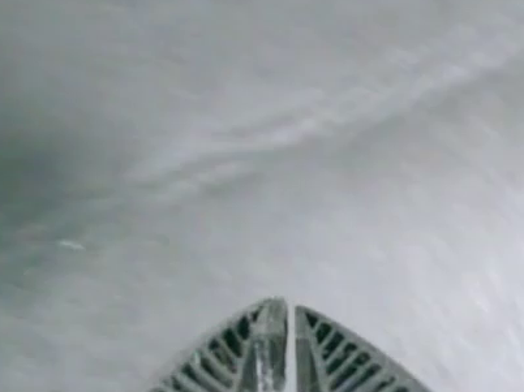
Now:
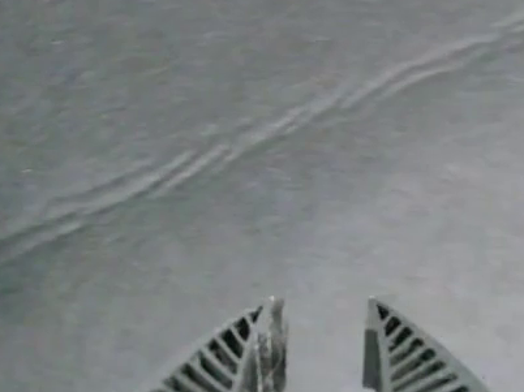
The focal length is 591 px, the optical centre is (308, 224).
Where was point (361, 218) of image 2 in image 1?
out of view
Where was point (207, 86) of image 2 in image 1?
[430, 0]
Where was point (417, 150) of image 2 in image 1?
out of view
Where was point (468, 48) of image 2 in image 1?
out of view
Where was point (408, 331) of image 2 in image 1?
on the gripper
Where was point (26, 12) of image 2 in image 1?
out of view
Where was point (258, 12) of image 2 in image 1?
out of view
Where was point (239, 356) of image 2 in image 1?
on the gripper
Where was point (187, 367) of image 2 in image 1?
on the gripper
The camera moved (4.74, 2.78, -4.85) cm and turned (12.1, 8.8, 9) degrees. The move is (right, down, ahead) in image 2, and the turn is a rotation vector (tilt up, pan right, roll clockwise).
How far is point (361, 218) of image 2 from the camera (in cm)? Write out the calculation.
Same point in image 1: out of view, so can't triangulate
Depth by eye ≈ 29.9 cm
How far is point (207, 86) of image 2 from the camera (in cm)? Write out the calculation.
Same point in image 1: (430, 0)
Lens distortion: small
With the camera's turn undone = (430, 0) rotated by (-12.1, -8.8, -9) degrees = (309, 128)
Parallax in x = 309 - 207 = 102 px
Pixels from centre = 309 - 308 = 1 px
Depth = (focal length * move right - pixels from centre * move ahead) / parallax = (591 * 4.74 - 1 * (-4.85)) / 102 = (2801.34 - (-4.85)) / 102 = 2806.19 / 102 = 27.5 cm
